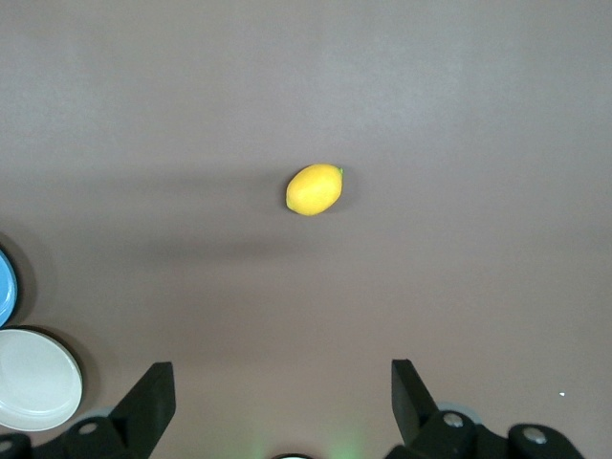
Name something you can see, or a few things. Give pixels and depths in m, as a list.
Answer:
- beige plate [33, 378]: 0.620 m

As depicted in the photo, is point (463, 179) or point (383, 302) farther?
point (383, 302)

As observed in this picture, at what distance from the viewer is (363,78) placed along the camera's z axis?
1.693 ft

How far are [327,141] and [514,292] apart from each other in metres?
0.385

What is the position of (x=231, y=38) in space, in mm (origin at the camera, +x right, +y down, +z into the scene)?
(-105, -265, 507)

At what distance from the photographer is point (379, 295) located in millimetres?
597

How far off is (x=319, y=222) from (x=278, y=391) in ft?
1.017

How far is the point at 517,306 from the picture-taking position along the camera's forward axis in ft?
1.958

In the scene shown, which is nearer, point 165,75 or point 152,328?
point 165,75

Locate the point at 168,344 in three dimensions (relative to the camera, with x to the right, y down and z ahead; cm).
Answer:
(-23.7, 19.3, 62.6)

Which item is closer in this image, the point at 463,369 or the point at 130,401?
the point at 130,401

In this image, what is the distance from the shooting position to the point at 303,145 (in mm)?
542

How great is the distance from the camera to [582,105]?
1.697 feet

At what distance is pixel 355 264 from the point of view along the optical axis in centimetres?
58.5

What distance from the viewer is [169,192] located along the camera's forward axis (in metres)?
0.563

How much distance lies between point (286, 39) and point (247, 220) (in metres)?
0.263

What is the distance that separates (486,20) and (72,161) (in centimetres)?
62.5

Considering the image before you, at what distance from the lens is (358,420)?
654 millimetres
